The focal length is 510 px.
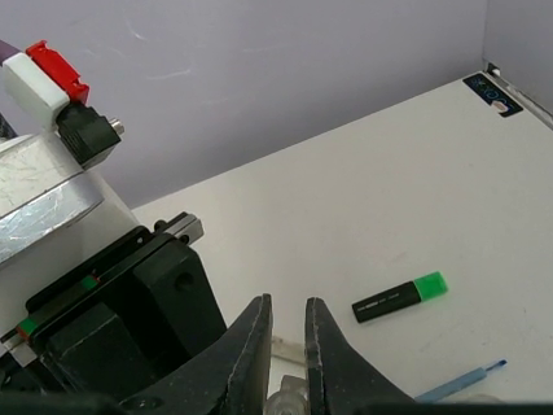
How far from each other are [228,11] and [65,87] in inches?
22.21

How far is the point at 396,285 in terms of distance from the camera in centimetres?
52.0

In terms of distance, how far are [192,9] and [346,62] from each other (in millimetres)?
240

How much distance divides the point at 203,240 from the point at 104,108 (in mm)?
223

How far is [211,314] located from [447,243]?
17.03 inches

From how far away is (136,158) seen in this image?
0.761m

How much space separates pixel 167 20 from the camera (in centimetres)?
64.3

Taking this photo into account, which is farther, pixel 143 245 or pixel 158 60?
pixel 158 60

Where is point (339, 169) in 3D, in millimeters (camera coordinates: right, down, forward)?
(83, -49, 665)

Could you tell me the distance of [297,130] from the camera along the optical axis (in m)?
0.822

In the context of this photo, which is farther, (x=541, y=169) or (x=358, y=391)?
(x=541, y=169)

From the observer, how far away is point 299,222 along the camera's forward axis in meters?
0.622

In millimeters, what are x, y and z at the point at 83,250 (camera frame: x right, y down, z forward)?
(-62, 14, 166)

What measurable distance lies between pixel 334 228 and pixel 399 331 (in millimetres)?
153

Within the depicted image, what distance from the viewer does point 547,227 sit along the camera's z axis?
0.539 metres

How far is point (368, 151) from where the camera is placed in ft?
2.211

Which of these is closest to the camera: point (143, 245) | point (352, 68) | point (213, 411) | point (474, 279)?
point (213, 411)

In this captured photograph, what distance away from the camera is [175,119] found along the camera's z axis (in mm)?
739

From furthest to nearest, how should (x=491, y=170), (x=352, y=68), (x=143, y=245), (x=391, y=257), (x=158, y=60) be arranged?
(x=352, y=68) > (x=158, y=60) > (x=491, y=170) > (x=391, y=257) > (x=143, y=245)

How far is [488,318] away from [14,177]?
47.1 centimetres

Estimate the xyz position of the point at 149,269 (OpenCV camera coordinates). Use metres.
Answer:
(-0.041, 0.020, 0.166)

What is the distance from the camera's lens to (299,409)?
0.102 metres

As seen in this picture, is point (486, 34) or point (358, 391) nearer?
point (358, 391)
